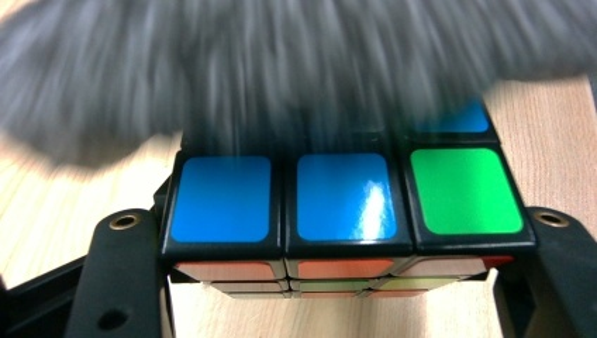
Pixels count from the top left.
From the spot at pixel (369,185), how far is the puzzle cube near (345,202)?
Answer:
0.7 cm
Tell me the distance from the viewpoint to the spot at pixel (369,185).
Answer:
6.5 cm
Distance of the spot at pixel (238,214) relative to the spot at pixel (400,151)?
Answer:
3.8 cm
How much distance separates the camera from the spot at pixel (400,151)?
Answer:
6.9 cm
